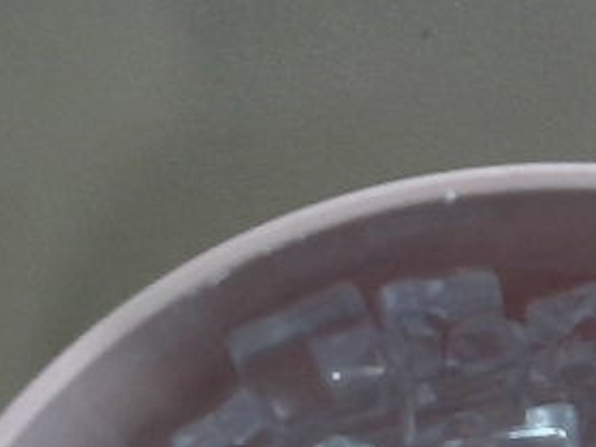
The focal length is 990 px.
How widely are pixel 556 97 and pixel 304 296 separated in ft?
0.293

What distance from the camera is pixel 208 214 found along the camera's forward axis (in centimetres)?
23.2

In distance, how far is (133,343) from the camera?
0.136 meters

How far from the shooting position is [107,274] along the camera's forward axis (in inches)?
9.26

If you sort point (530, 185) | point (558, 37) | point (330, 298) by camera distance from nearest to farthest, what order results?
1. point (530, 185)
2. point (330, 298)
3. point (558, 37)

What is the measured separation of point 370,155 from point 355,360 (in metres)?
0.069

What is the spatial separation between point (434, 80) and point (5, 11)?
4.01 inches

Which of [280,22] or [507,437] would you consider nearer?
[507,437]

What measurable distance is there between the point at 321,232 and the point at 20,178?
0.129 meters

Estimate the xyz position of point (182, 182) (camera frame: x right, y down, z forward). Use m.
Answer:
(-0.027, -0.009, 0.233)

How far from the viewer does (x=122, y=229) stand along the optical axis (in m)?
0.235

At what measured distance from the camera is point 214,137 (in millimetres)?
232

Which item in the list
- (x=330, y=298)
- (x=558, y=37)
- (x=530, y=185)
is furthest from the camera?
(x=558, y=37)

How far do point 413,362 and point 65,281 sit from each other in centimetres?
9.9

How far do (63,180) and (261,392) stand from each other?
88 millimetres

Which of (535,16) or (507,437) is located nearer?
(507,437)

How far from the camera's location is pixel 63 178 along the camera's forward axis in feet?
0.777

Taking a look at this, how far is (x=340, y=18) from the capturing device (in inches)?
9.02

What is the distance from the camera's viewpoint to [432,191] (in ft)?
0.411

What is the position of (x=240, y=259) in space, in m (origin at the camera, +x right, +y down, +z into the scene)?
(-0.007, 0.005, 0.129)

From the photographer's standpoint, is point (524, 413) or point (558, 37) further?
point (558, 37)

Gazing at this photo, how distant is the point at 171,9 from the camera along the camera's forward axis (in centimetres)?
23.4

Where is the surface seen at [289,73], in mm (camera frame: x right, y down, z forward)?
(-2, -34, 230)
